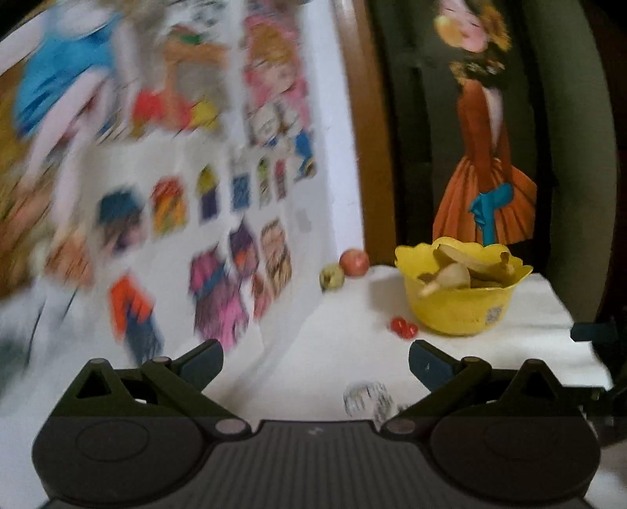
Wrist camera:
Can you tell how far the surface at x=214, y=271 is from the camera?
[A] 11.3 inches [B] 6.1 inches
[A] 11.3 inches
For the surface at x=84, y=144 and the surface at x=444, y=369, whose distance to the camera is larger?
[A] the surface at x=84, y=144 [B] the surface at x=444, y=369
[A] the surface at x=84, y=144
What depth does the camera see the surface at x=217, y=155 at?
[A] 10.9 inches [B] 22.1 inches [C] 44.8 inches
[A] 10.9 inches
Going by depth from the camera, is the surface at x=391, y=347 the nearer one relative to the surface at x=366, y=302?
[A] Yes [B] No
[A] Yes
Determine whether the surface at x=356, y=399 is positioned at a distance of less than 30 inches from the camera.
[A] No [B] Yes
[B] Yes
